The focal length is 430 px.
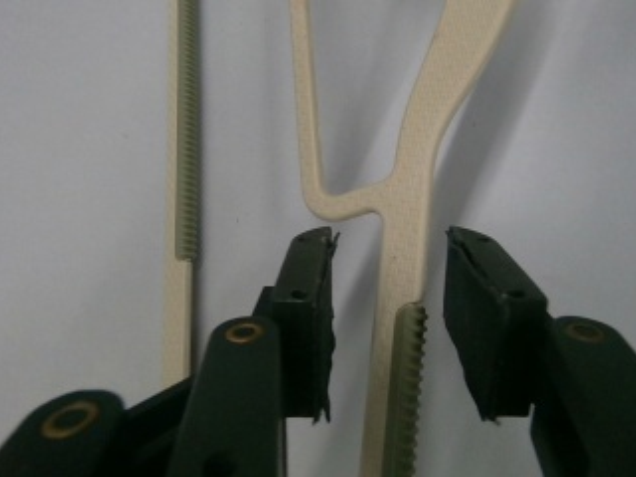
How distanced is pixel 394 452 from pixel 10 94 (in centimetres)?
19.5

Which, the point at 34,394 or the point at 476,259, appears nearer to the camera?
the point at 476,259

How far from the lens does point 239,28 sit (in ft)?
0.536

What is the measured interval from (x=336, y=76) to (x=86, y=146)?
0.095 meters

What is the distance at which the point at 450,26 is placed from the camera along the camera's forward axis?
0.276 feet

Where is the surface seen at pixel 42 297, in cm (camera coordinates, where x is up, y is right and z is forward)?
(-2.0, -9.3, 15.1)

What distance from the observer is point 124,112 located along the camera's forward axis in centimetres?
16.5

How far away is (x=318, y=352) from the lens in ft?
0.234

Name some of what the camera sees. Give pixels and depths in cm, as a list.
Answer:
- ribbed strip [412,388]: 7.7 cm

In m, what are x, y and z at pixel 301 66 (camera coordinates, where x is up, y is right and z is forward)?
(0.059, -0.006, 0.148)

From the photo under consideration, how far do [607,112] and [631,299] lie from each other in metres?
0.057

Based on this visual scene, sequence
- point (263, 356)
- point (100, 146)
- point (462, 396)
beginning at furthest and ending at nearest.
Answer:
point (100, 146) > point (462, 396) > point (263, 356)

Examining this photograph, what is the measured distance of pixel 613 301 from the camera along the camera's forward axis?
0.368 feet

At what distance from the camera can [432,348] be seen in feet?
0.367

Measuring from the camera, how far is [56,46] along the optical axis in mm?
180

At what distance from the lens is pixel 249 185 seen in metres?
0.146

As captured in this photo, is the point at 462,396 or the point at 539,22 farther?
the point at 539,22

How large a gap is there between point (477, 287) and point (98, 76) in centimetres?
16.5
